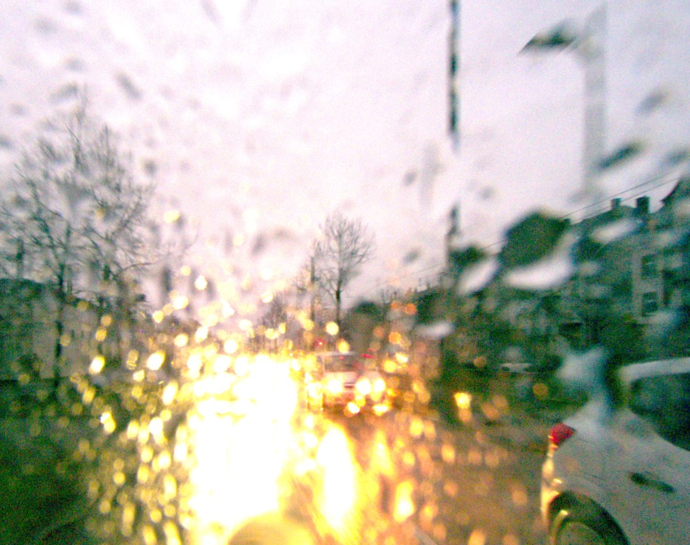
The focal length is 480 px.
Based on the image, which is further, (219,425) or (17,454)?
(219,425)

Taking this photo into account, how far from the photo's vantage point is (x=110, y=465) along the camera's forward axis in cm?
629

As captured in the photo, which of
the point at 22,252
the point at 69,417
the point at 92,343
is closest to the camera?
the point at 69,417

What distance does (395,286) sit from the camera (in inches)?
2176

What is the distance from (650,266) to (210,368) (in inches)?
1995

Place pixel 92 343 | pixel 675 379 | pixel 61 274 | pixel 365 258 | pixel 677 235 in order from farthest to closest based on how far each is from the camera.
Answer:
1. pixel 677 235
2. pixel 92 343
3. pixel 675 379
4. pixel 365 258
5. pixel 61 274

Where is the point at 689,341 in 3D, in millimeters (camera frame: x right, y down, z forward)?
(27492, 6359, 47251)

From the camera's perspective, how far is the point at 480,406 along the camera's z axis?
14254 mm

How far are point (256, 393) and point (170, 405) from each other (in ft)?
9.19

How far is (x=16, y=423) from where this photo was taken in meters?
9.57

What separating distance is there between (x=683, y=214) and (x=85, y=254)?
49.6m

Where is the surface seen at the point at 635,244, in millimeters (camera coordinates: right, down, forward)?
(25867, -1840, 53670)

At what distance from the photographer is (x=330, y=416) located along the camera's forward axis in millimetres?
12584

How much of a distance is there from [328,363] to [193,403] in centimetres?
567

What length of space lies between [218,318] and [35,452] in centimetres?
752

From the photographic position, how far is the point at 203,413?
43.6 ft

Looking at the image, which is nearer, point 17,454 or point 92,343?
point 17,454

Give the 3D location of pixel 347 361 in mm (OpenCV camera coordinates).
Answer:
(-20, 2377, 12945)

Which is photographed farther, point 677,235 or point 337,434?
point 677,235

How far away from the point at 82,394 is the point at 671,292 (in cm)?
4928

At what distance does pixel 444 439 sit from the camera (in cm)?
920

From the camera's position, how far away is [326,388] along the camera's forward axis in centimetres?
1292

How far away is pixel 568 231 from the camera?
236ft
